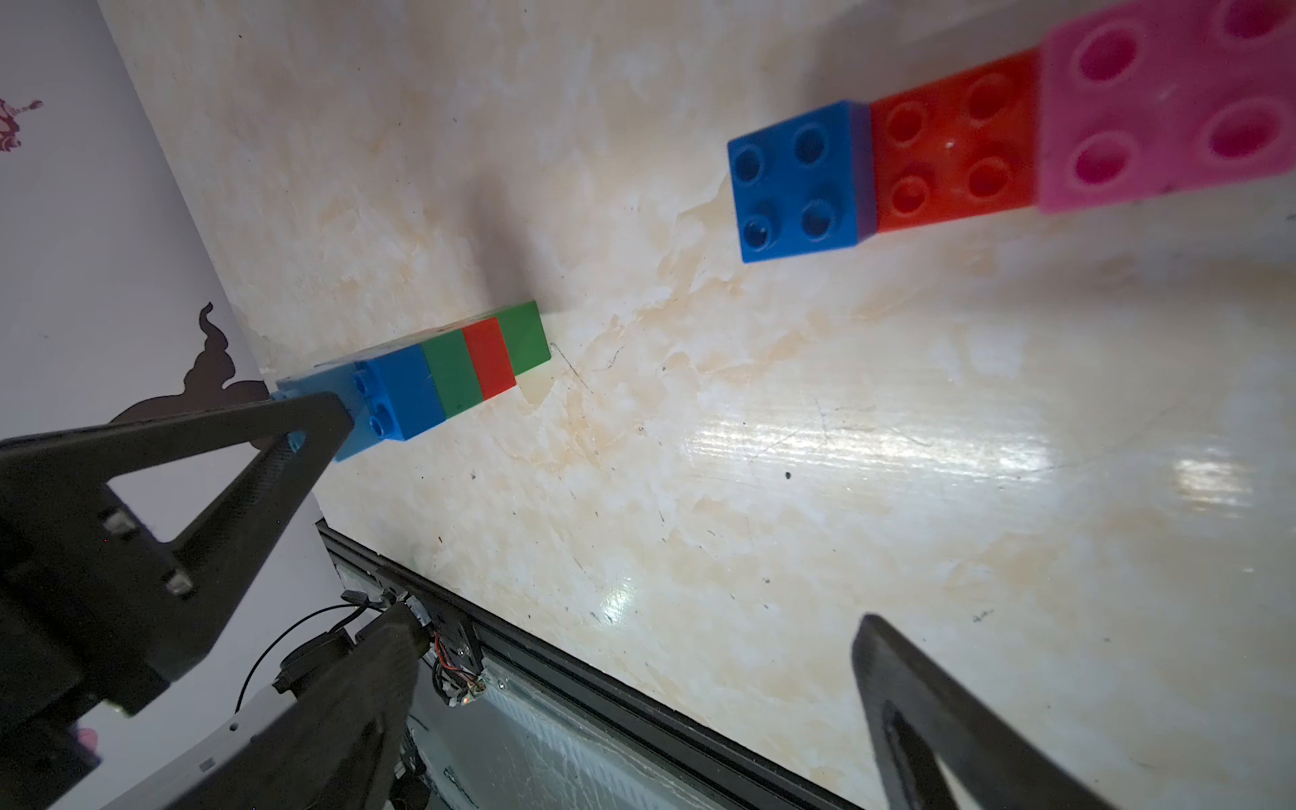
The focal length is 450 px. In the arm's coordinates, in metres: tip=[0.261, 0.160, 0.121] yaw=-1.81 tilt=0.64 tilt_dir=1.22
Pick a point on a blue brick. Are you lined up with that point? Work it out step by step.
Blue brick: pixel (798, 183)
Where the gripper would land if lowered straight down: (808, 431)
Error right in the picture ≈ -0.001 m
Error up in the picture ≈ 0.084 m
Picture right, in the arm's axes = (cos(yaw), sin(yaw)) = (cos(-1.81), sin(-1.81)) = (-0.237, -0.972)
Picture up, in the arm's axes = (-sin(yaw), cos(yaw)) = (0.972, -0.237)
Move = error right × picture right + error up × picture up = -0.001 × (-0.237, -0.972) + 0.084 × (0.972, -0.237) = (0.082, -0.019) m
Target = tip + move = (0.261, 0.160) + (0.082, -0.019) = (0.343, 0.141) m
Length of the move = √(0.082² + (-0.019)²) = 0.084 m
Lined up (within 0.02 m)? 0.084 ≥ 0.02, so no
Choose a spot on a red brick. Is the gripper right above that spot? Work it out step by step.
Red brick: pixel (953, 156)
Where the gripper would land if lowered straight down: (808, 431)
Error right in the picture ≈ 0.031 m
Error up in the picture ≈ 0.090 m
Picture right, in the arm's axes = (cos(yaw), sin(yaw)) = (cos(-1.81), sin(-1.81)) = (-0.237, -0.972)
Picture up, in the arm's axes = (-sin(yaw), cos(yaw)) = (0.972, -0.237)
Move = error right × picture right + error up × picture up = 0.031 × (-0.237, -0.972) + 0.090 × (0.972, -0.237) = (0.080, -0.051) m
Target = tip + move = (0.261, 0.160) + (0.080, -0.051) = (0.341, 0.109) m
Length of the move = √(0.080² + (-0.051)²) = 0.095 m
Lined up (within 0.02 m)? 0.095 ≥ 0.02, so no
